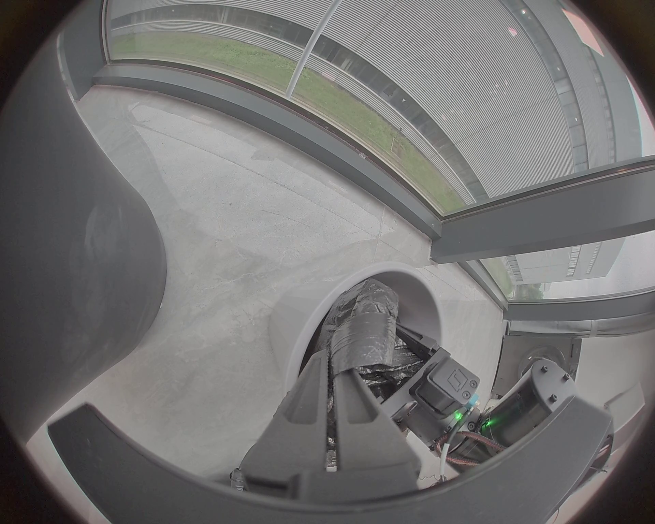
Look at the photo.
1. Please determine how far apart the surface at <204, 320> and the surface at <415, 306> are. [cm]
36.0
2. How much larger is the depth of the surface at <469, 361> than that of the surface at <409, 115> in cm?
44.7
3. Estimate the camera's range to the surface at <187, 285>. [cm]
27.4
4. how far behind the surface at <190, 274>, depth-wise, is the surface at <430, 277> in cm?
32.8
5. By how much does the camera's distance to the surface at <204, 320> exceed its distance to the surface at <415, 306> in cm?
5.0
